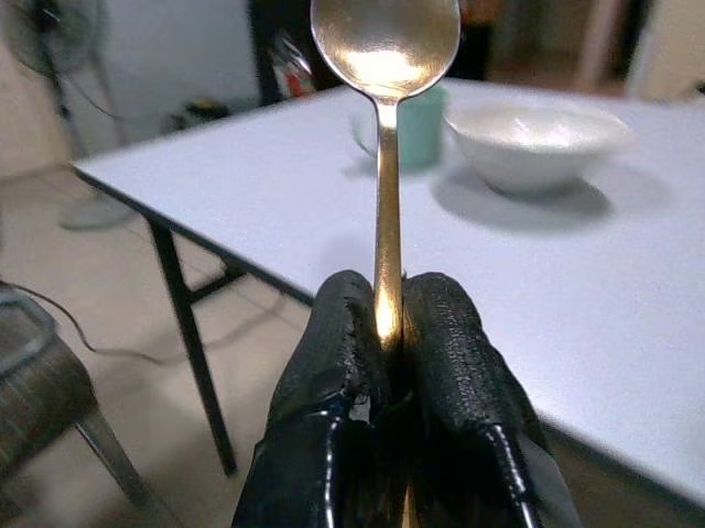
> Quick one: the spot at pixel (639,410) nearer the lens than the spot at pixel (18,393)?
Yes.
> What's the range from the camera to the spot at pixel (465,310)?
Approximately 7.6 centimeters.
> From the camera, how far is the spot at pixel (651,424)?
Approximately 21.9 centimeters.
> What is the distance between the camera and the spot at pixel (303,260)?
Approximately 36.9 centimeters.
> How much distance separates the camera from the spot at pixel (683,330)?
Approximately 27.4 centimeters.
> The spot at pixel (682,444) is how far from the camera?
Approximately 20.9 centimeters.
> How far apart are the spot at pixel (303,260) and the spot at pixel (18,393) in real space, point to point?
Approximately 50.5 centimeters.
